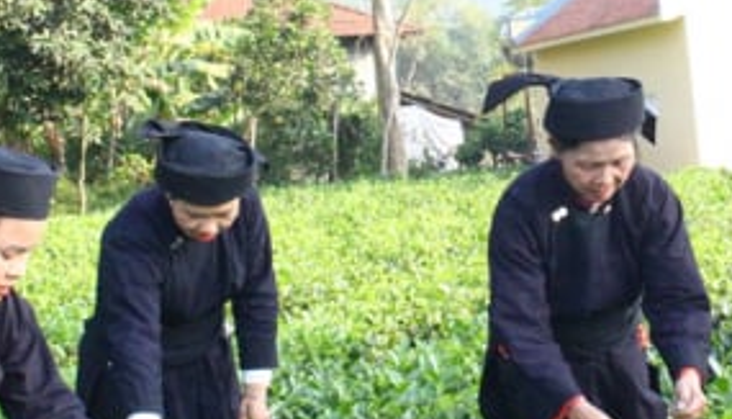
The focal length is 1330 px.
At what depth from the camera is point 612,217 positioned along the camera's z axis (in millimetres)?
3824

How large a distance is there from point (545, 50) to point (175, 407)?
17224mm

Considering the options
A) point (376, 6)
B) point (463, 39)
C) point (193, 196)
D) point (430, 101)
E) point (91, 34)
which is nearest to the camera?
point (193, 196)

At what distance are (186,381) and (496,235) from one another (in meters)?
1.17

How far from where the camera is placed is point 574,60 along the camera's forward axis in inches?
810

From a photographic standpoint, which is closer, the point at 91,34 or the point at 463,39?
the point at 91,34

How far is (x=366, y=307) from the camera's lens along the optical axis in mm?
6628

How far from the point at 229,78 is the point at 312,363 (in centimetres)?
1757

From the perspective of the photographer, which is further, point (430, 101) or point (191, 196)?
point (430, 101)

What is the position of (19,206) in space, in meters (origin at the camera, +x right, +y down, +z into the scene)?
(-0.74, -0.01, 3.02)

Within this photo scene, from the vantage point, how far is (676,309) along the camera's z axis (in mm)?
3807

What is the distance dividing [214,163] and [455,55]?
220 feet

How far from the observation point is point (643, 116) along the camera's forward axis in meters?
3.60

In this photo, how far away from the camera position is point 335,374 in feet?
16.9

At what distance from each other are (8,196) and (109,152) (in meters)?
20.9

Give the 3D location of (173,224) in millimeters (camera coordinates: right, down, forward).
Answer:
(-556, 46, 4027)

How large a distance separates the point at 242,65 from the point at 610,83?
19372 mm

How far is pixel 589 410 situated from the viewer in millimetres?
3369

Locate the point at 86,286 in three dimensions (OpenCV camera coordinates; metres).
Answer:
(-1.86, 0.52, 9.34)

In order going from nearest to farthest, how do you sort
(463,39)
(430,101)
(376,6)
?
(376,6) → (430,101) → (463,39)

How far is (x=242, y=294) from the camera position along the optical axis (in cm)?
425

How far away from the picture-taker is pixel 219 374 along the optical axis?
434 centimetres

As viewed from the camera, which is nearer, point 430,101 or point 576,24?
point 576,24
